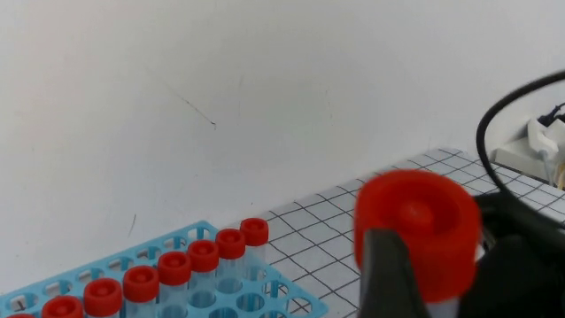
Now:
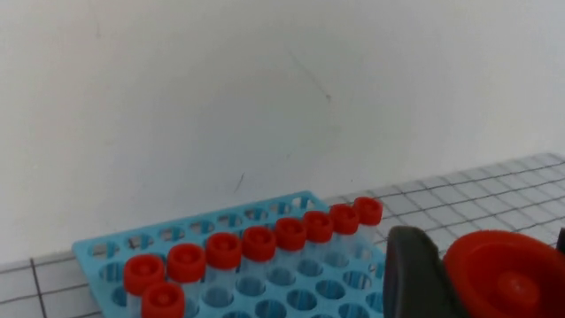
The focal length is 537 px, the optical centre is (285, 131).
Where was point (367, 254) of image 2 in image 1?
[261, 275]
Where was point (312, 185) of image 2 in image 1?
[210, 214]
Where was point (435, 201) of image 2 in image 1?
[334, 211]
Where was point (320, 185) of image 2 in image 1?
[218, 213]
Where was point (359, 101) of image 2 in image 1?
[243, 125]
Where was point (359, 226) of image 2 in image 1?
[246, 248]
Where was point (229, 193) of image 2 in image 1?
[123, 236]
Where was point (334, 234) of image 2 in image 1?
[220, 260]
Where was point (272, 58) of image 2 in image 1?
[145, 95]
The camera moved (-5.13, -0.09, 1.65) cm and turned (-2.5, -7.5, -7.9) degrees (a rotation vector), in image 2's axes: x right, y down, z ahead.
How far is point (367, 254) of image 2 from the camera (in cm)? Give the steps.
Match in image 1: (261, 275)
Lens distortion: small
Corrected for the turn = (261, 275) rotated by (2.5, 7.5, 7.9) degrees = (313, 250)
Parallax in x = 313 − 367 = -54 px
Pixels from centre = 313 − 285 = 28 px
Depth = (focal length × move right − pixels from centre × move ahead) ÷ parallax = (537 × (-5.13) − 28 × 1.65) ÷ (-54) = (-2754.81 − 46.2) ÷ (-54) = -2801.01 ÷ (-54) = 51.9 cm
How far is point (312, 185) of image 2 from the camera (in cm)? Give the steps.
Match in image 1: (210, 214)
Lens distortion: small
Corrected for the turn = (210, 214) rotated by (2.5, 7.5, 7.9) degrees = (272, 183)
Parallax in x = 272 − 312 = -40 px
Pixels from centre = 272 − 285 = -13 px
Depth = (focal length × move right − pixels from centre × move ahead) ÷ parallax = (537 × (-5.13) − (-13) × 1.65) ÷ (-40) = (-2754.81 − (-21.45)) ÷ (-40) = -2733.36 ÷ (-40) = 68.3 cm
